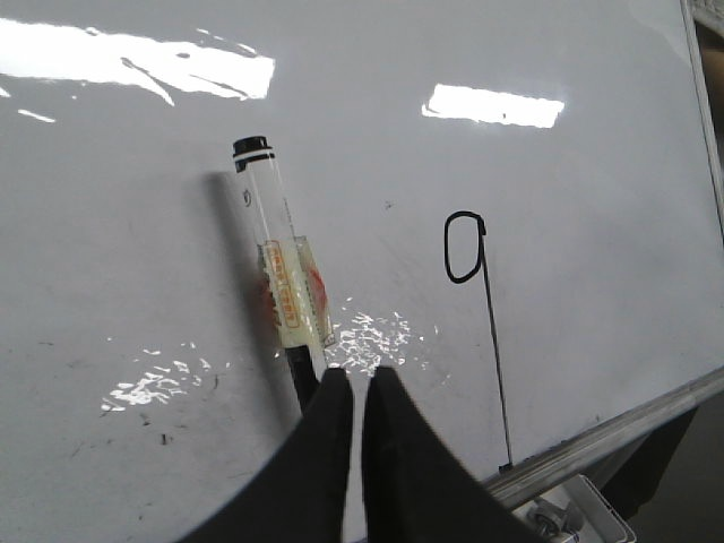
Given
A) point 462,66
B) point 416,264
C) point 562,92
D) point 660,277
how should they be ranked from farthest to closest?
1. point 660,277
2. point 562,92
3. point 462,66
4. point 416,264

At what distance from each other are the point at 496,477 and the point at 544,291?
0.377 feet

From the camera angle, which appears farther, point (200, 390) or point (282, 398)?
point (282, 398)

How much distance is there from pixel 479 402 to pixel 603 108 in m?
0.250

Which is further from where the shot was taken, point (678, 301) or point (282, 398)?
point (678, 301)

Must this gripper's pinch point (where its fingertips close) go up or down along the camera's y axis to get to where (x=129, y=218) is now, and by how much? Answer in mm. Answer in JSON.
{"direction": "up", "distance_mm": 44}

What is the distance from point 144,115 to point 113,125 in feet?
0.038

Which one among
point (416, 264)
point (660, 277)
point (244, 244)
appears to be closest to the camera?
point (244, 244)

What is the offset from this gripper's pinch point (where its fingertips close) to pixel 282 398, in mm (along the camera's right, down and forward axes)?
(-32, 28, 110)

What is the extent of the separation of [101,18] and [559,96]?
292mm

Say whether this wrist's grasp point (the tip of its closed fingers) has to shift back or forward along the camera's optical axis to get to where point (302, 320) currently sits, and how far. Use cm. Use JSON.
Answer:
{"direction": "forward", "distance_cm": 9.3}

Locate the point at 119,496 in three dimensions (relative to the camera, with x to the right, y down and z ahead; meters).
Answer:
(-0.080, 0.081, 0.185)

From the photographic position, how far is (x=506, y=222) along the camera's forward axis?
1.086 ft

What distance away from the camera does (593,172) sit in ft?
1.303

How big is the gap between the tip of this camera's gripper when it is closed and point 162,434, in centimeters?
11.0

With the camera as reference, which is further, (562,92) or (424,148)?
(562,92)

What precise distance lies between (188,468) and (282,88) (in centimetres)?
15.6

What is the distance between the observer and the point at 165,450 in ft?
0.642

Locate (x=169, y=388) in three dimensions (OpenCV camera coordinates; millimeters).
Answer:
(-69, 49, 199)

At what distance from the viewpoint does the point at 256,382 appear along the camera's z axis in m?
0.219

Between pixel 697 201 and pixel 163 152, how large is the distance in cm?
48.5

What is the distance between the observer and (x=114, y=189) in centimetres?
19.5

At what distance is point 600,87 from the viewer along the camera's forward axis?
1.372 feet

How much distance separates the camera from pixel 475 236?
31.4cm

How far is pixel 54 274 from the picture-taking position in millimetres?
180

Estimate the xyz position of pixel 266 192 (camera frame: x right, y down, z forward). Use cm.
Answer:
(-3.6, -2.1, 20.6)

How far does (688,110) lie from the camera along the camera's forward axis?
0.527 m
